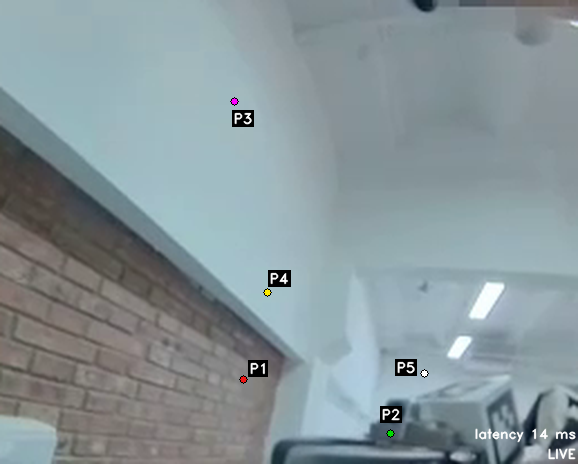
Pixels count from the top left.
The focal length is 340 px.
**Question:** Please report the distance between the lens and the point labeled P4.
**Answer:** 1.40 m

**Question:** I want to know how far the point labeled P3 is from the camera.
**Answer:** 1.22 m

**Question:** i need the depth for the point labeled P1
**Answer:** 1.44 m

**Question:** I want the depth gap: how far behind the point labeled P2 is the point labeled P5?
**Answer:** 4.94 m

